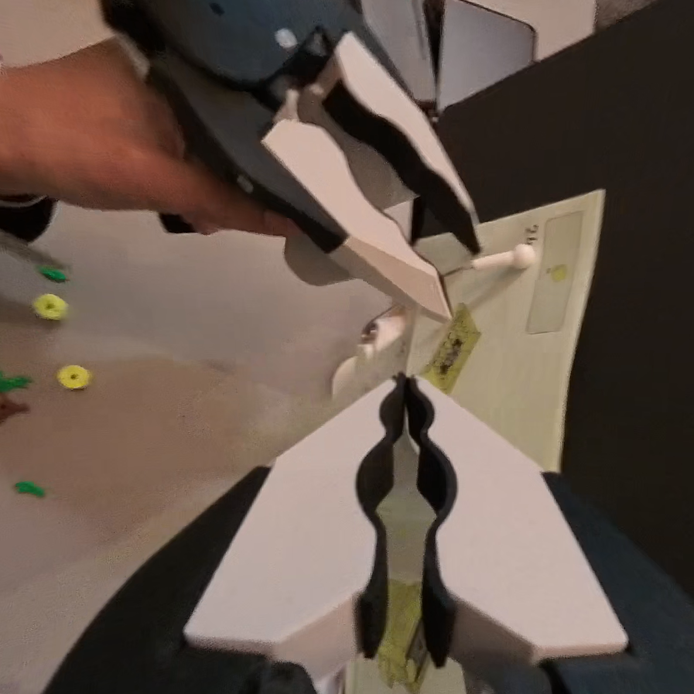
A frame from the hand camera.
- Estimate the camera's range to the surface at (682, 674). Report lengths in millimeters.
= 49
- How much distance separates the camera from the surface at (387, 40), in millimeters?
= 430
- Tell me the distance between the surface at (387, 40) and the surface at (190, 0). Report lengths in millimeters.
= 312
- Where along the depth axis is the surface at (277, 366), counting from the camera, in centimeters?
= 39
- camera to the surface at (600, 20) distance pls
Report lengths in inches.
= 55
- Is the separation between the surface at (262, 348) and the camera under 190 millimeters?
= No
